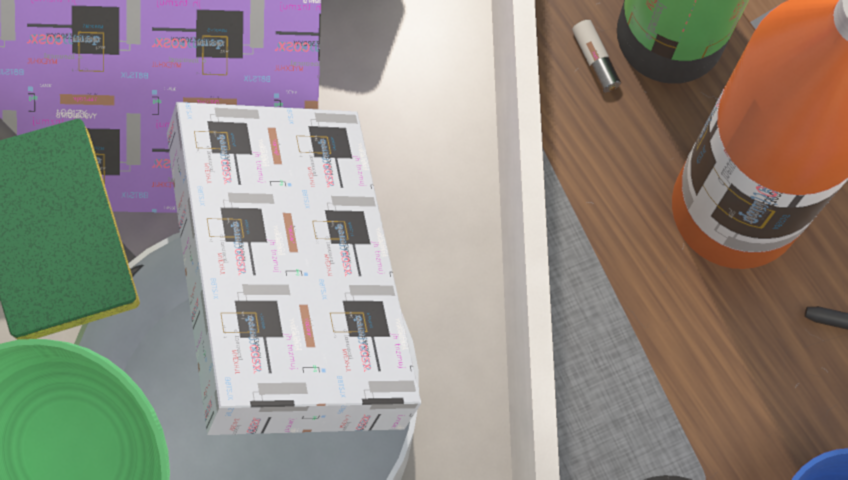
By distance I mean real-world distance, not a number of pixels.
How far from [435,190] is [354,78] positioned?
0.097m

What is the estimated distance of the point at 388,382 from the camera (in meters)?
0.813

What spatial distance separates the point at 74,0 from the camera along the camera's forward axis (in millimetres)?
924

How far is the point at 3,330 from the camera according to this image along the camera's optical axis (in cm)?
99.5

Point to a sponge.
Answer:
(58, 235)

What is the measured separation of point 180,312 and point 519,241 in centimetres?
24.8

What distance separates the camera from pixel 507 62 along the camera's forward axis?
0.935m

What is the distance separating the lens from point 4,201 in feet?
2.814

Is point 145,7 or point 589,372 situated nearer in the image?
point 145,7

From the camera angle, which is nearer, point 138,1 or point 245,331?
point 245,331

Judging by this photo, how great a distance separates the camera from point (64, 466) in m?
0.848

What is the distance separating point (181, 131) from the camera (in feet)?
2.836

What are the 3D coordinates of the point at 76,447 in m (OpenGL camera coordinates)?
(-0.191, -0.114, -0.846)

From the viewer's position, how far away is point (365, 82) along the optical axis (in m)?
1.048

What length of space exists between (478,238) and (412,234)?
44mm

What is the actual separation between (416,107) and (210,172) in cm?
22.7

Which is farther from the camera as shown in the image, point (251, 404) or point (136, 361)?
point (136, 361)

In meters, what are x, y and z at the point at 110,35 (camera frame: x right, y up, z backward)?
(-0.190, 0.124, -0.930)
